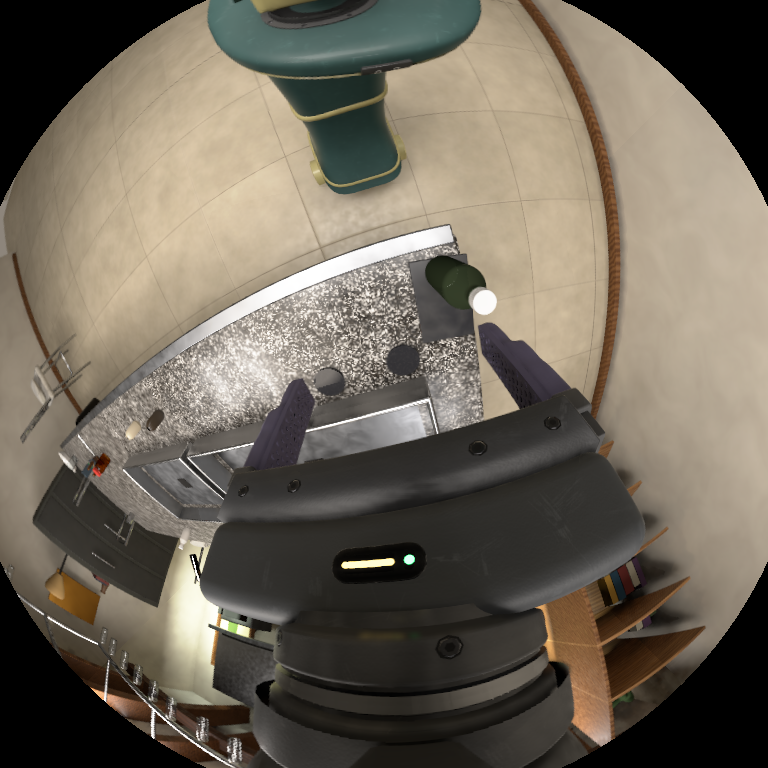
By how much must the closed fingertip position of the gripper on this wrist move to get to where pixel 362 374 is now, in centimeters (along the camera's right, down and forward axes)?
(-5.5, -1.1, 44.6)

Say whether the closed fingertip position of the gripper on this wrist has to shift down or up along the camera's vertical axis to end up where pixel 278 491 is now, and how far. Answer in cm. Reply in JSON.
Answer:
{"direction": "down", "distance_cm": 4.2}

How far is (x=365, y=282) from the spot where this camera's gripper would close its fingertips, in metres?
0.379

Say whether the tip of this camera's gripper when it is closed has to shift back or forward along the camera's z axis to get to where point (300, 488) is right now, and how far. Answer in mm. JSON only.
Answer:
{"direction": "back", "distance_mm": 88}

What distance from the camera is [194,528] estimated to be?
1.257 meters

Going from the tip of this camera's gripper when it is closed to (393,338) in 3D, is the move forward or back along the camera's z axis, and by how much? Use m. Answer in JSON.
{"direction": "forward", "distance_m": 0.397}

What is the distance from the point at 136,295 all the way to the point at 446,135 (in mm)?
2353

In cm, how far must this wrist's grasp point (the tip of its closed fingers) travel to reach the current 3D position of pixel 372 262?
36.8

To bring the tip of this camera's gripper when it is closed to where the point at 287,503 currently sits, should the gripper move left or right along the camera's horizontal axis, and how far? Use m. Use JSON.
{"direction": "left", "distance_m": 0.030}

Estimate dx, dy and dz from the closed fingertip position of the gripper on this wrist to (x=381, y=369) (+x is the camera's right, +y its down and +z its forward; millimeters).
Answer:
(-10, -22, 440)

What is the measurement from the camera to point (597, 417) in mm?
1986

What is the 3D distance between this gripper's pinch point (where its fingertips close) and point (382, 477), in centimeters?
9.9

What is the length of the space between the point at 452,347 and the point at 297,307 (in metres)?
0.354

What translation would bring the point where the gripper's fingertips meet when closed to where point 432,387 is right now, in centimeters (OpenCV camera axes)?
(11.6, 2.0, 47.4)

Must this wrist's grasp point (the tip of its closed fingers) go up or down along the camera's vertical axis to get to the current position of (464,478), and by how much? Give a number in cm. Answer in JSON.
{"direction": "down", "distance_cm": 3.2}

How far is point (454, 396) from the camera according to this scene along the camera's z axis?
2.116 ft

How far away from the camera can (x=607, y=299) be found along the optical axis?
1376 millimetres

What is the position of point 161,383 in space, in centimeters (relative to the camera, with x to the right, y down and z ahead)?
(-69.8, -0.2, 58.6)

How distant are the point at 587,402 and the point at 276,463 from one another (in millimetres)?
126

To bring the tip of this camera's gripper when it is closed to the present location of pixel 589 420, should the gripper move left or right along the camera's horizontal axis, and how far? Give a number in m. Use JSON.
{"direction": "right", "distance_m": 0.061}
